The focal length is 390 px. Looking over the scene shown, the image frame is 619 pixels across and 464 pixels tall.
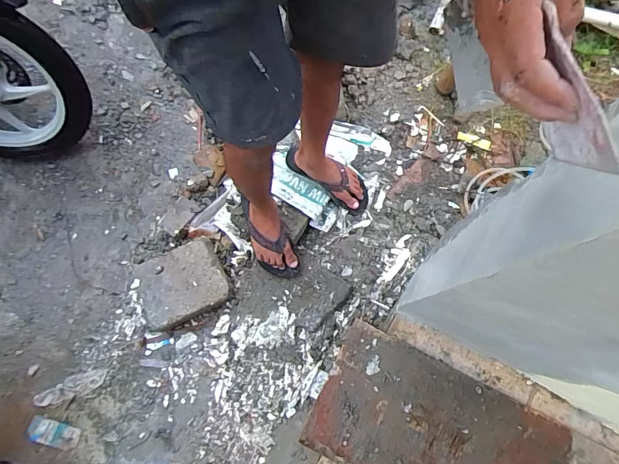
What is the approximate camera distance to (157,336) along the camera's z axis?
119.0 centimetres

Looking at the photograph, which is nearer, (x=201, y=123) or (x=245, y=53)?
(x=245, y=53)

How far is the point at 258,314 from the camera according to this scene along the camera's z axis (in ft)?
3.747

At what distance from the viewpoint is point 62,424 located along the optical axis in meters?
1.148

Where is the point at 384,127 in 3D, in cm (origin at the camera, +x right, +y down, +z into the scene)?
(26.7, -36.4, 134.3)

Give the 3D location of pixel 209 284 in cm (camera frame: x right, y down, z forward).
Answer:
(-27.9, 15.0, 115.3)

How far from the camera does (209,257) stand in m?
1.176

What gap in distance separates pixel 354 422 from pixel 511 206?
0.675 metres

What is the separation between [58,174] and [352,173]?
0.922 metres

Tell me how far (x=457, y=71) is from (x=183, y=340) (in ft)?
3.307

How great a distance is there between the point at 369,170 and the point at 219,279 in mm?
589

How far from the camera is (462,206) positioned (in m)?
1.227

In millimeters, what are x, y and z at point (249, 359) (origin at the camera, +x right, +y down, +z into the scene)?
(-165, 366, 1136)

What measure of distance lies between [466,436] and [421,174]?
0.782 m

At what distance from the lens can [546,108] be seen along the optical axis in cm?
26.3

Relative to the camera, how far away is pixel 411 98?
136.3cm

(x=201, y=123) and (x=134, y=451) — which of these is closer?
(x=134, y=451)

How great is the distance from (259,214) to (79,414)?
744 mm

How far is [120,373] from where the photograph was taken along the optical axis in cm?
117.5

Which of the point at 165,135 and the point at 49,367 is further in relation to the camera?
the point at 165,135

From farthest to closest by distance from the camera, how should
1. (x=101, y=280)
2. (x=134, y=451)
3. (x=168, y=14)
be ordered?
(x=101, y=280), (x=134, y=451), (x=168, y=14)

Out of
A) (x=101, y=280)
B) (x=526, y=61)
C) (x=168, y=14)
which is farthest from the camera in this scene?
(x=101, y=280)

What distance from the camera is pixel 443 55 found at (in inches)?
54.10
